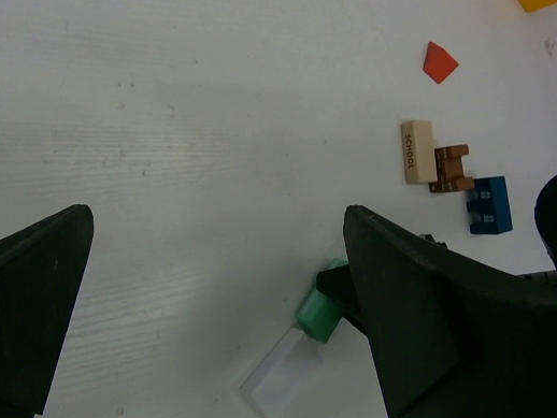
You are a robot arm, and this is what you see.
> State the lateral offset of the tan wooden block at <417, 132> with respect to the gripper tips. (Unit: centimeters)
18.3 right
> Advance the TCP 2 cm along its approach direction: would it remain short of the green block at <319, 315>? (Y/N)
Y.
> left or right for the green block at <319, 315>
right
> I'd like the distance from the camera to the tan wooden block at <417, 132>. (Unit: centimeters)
39.9
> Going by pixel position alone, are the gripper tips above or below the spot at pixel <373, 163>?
Below.
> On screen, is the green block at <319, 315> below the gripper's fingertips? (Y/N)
Y.
